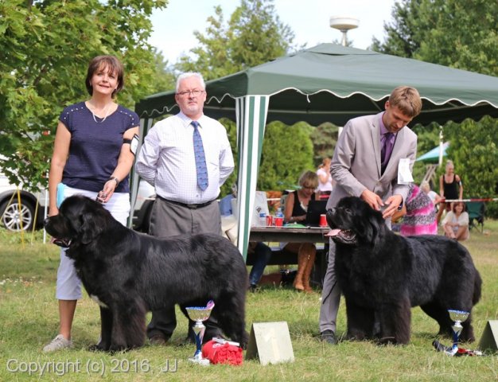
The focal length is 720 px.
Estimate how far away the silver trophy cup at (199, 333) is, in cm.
400.8
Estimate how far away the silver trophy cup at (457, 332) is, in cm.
444.9
